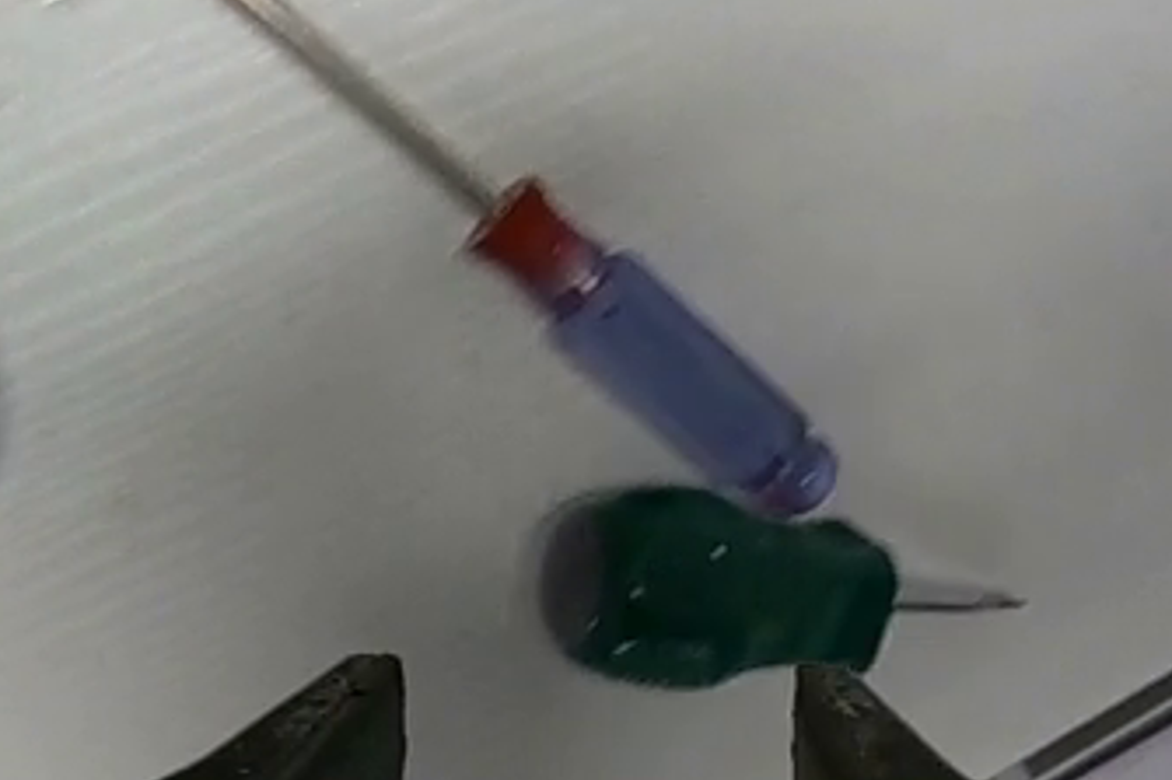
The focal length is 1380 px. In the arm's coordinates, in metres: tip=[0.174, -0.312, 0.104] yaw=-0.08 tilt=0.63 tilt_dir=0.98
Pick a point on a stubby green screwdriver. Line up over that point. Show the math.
Stubby green screwdriver: at (673, 592)
Where the gripper would land: (430, 466)
Error right in the image: about 0.033 m
Error up in the image: about -0.017 m
Image right, in the arm's axes = (cos(yaw), sin(yaw)) = (cos(-0.08), sin(-0.08)) = (0.997, -0.080)
Image up, in the arm's axes = (-sin(yaw), cos(yaw)) = (0.080, 0.997)
Move = error right * image right + error up * image up = 0.033 * (0.997, -0.080) + (-0.017) * (0.080, 0.997) = (0.032, -0.020) m
Goal = tip + move = (0.174, -0.312) + (0.032, -0.020) = (0.206, -0.332) m
Length of the move = sqrt(0.032^2 + (-0.020)^2) = 0.038 m
Lined up to begin with (within 0.02 m)? 0.038 >= 0.02, so no
